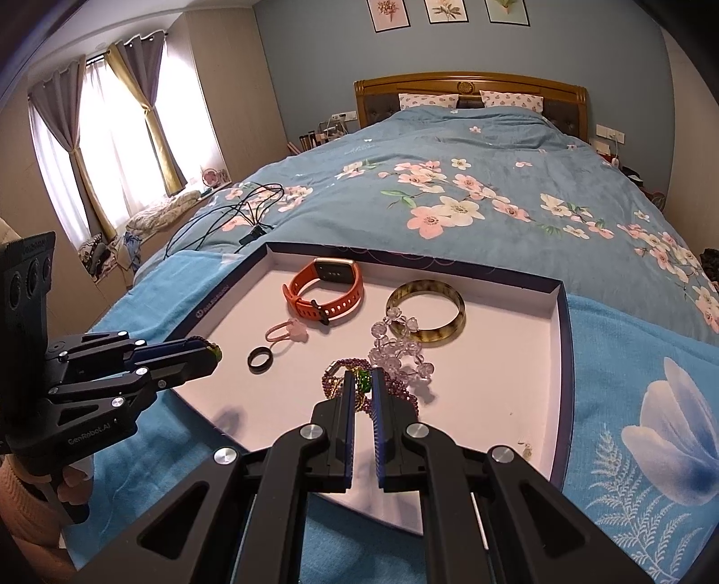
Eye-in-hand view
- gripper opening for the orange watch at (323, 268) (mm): 66
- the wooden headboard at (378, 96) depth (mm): 1678
